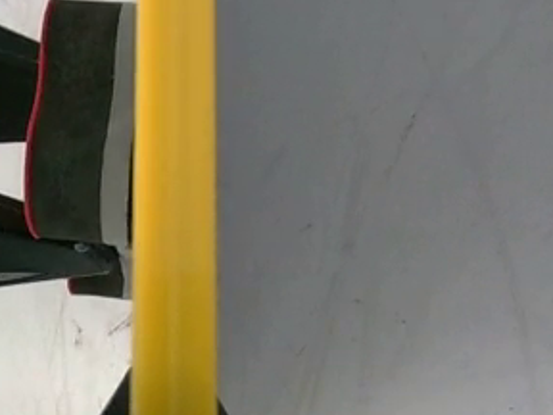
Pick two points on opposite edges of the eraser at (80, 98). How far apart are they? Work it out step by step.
Real size: about 4.0 cm
Edge pixels: (76, 241), (84, 3)
Size in the image = sqrt((84 - 76)^2 + (241 - 3)^2) = 238 px
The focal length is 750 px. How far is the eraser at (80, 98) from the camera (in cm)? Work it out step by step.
Distance from the camera = focal length * real size / size in the image = 750 * 4.0 / 238 = 12.6 cm
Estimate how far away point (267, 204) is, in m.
0.293
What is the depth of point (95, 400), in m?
0.372
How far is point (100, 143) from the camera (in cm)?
12.0
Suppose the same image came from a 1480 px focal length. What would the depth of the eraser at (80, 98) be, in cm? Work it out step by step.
Distance from the camera = focal length * real size / size in the image = 1480 * 4.0 / 238 = 24.9 cm
